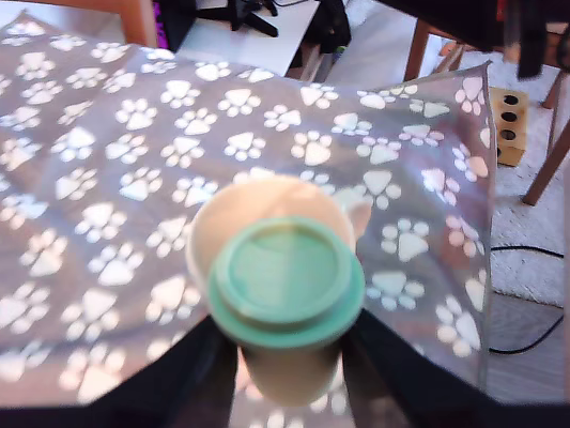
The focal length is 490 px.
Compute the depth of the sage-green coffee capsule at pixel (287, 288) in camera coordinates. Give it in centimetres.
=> Approximately 10.3 cm.
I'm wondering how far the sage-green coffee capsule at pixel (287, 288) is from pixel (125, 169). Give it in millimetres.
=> Approximately 292 mm.
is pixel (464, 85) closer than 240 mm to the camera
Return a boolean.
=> False
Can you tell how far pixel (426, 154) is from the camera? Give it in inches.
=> Approximately 14.5 in.
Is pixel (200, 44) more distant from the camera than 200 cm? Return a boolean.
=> False
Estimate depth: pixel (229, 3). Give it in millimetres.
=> Approximately 1020 mm.
